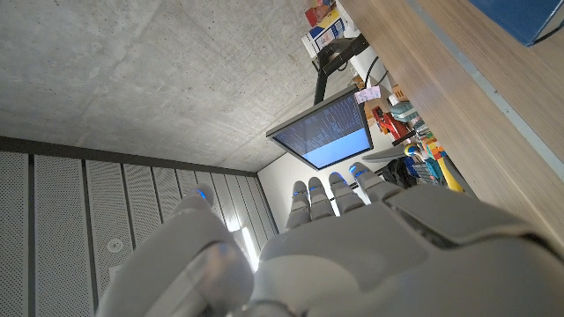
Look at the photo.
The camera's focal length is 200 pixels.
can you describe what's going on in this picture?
a grey robot hand with blue-tipped fingers reaches into view in a room with a bare concrete surface and grey perforated panels. past the fingers there's a screen on a black mount, with a cluttered bunch of colourful items next to it. a light wood surface runs along the right side.
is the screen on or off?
it's on
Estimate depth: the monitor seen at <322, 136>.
Around 0.88 meters
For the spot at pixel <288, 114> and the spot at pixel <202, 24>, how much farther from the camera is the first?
Around 0.96 meters
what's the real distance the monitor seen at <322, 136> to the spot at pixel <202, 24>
Around 0.74 meters
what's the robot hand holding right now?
it doesn't look like it's holding anything.
